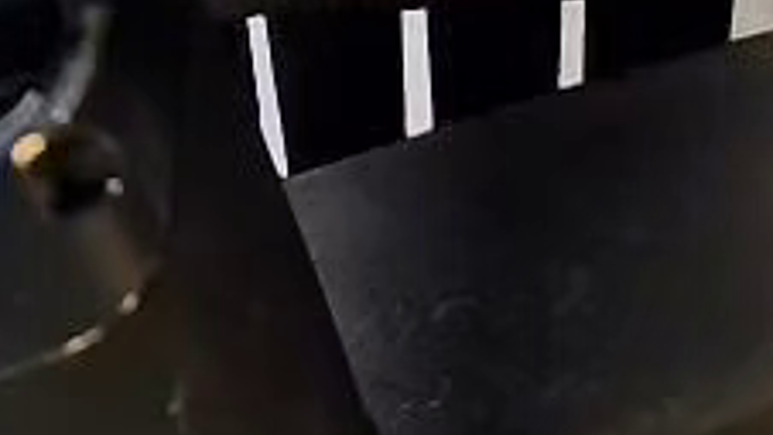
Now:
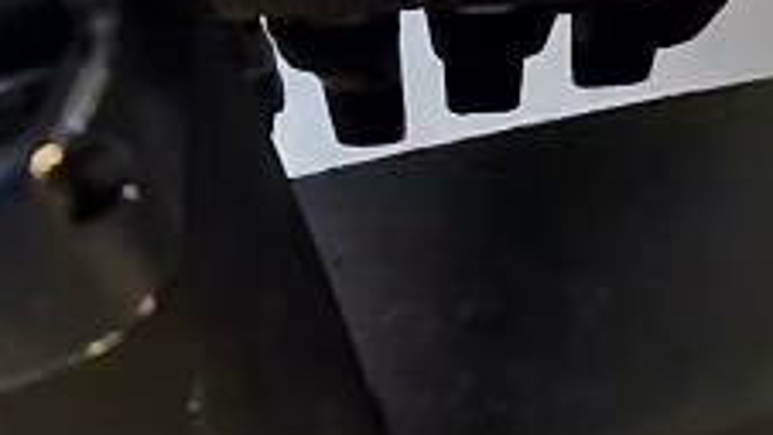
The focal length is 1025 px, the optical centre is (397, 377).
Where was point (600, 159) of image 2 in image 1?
moved
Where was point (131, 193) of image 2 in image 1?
on the gripper
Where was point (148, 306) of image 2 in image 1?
on the gripper
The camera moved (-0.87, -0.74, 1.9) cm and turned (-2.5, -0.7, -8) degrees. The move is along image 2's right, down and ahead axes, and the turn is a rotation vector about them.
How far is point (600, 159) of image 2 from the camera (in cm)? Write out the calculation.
Same point in image 1: it moved, so can't triangulate
Estimated depth ≈ 13.1 cm
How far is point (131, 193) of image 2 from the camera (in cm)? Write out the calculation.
Same point in image 1: it moves with the camera, so can't triangulate
Estimated depth ≈ 5.5 cm
